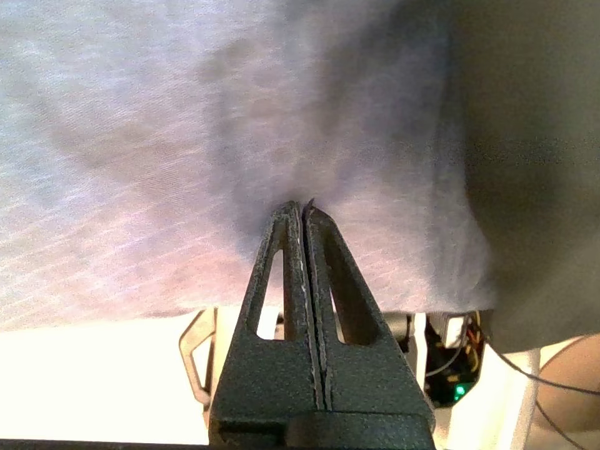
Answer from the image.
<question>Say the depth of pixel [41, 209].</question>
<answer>10.3 cm</answer>
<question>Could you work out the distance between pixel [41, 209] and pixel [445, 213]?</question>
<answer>12.4 cm</answer>
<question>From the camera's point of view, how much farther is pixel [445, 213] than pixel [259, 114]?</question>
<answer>3.7 cm</answer>
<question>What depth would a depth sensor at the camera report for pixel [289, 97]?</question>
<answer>10.2 cm</answer>
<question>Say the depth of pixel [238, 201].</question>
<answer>12.0 cm</answer>
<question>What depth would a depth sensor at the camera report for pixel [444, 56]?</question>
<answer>10.6 cm</answer>
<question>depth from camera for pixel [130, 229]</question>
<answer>11.5 cm</answer>
